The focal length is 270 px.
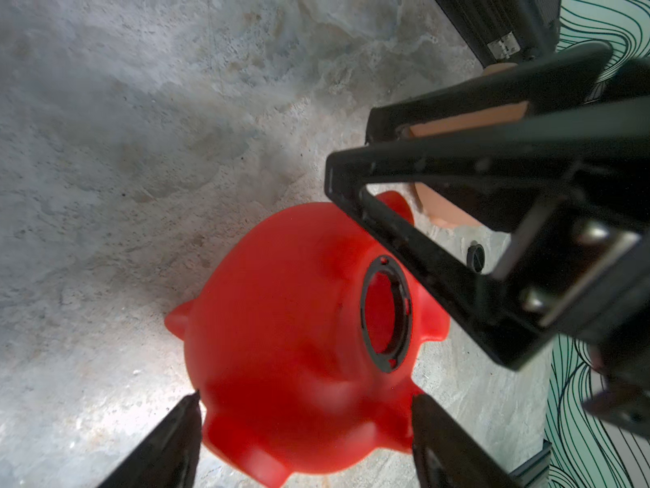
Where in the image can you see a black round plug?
(475,257)

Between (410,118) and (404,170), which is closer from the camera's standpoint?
(404,170)

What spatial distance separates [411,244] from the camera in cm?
9.5

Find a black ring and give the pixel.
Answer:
[363,304]

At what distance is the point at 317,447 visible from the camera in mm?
86

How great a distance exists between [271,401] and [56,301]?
116mm

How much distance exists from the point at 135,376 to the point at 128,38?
16.5 cm

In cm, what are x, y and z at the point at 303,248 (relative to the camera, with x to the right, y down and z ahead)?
(-0.8, 0.2, 9.6)

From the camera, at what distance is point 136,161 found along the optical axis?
0.447ft

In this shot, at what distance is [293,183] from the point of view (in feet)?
0.645

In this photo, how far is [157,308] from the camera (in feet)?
0.474

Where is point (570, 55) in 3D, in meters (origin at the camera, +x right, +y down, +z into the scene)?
(0.081, -0.059, 0.099)

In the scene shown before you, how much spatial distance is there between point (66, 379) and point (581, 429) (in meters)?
0.843

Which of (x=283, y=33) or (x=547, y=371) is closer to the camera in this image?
(x=283, y=33)

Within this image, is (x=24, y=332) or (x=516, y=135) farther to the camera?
(x=24, y=332)

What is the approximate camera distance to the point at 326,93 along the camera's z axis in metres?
0.212

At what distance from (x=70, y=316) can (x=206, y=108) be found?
124 mm

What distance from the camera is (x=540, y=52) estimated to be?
335 millimetres

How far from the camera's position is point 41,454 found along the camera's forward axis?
0.116m
